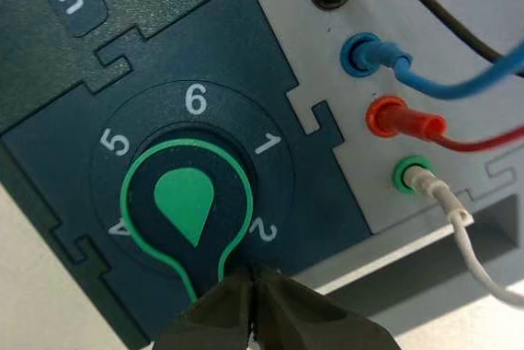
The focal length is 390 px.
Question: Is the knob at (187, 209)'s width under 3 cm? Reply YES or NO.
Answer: NO.

